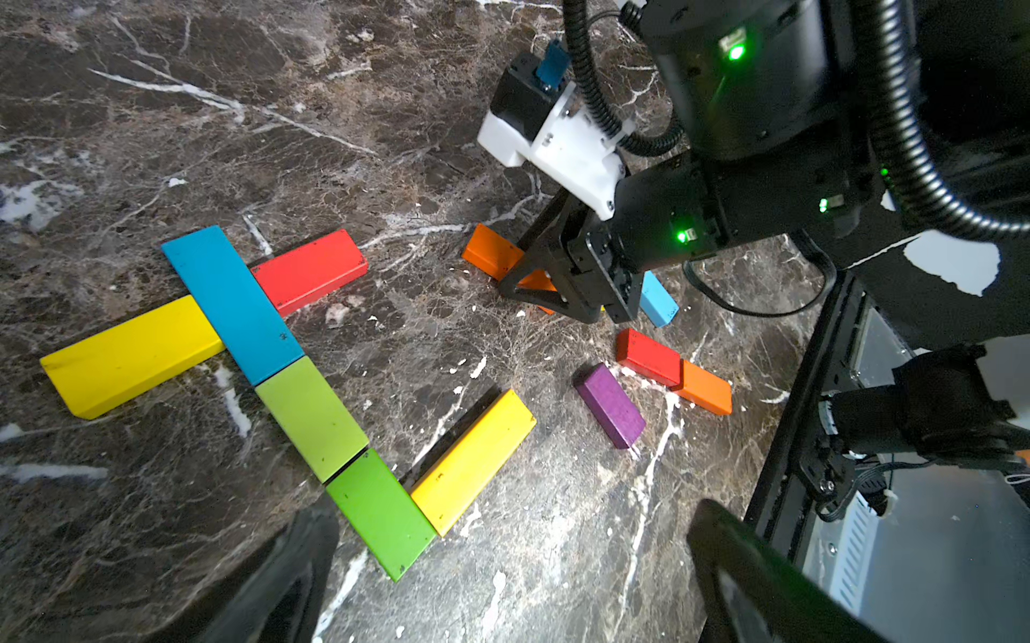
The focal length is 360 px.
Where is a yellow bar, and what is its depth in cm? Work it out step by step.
Pixel: (132, 356)
Edge pixels: (117, 326), (150, 389)
Size in pixels = sqrt((150 - 117)^2 + (389 - 326)^2) = 71 px
True size: about 3.3 cm
Distance from the camera = focal length * true size / size in pixels = 360 * 3.3 / 71 = 16.7 cm
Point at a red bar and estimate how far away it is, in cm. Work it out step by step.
Pixel: (308, 270)
Edge pixels: (299, 246), (324, 295)
Size in pixels = sqrt((324 - 299)^2 + (295 - 246)^2) = 55 px
True size: about 3.3 cm
Distance from the camera = focal length * true size / size in pixels = 360 * 3.3 / 55 = 21.6 cm
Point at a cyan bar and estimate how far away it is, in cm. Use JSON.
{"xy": [230, 304], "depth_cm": 20.1}
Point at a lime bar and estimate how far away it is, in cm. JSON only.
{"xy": [311, 418], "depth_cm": 19.9}
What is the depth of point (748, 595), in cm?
7.3
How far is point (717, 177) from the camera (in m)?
0.178
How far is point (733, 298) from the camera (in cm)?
43.0
